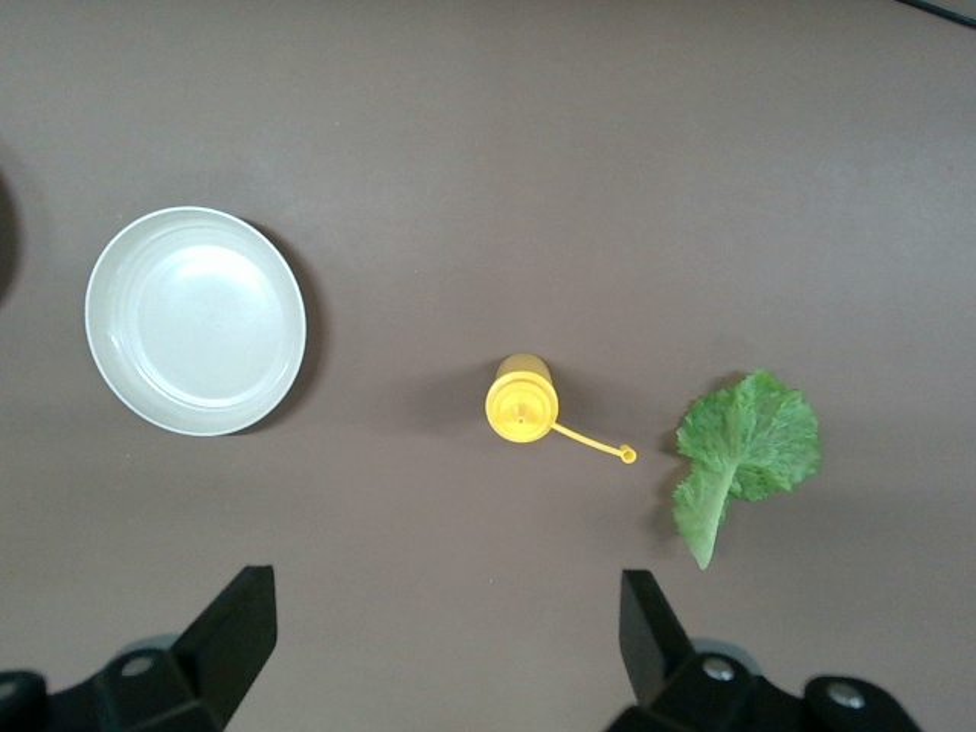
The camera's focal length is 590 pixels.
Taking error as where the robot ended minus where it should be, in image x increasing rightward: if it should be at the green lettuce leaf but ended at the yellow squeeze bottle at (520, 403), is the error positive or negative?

negative

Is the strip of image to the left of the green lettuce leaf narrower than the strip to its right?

no

